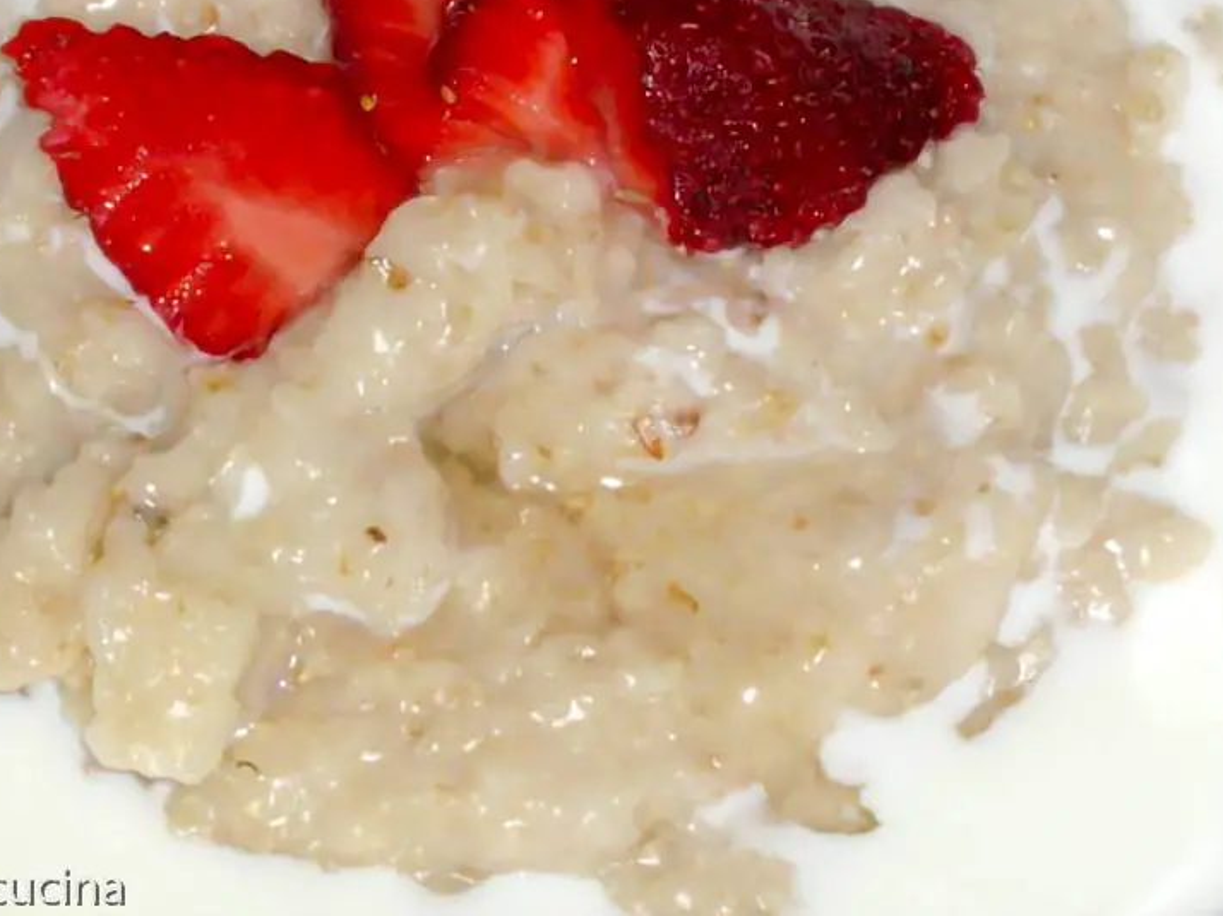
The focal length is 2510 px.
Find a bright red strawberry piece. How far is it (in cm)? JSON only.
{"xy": [754, 91], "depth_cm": 18.3}
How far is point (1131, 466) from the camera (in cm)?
20.4
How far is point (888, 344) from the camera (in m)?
0.194
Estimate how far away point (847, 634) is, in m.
0.186
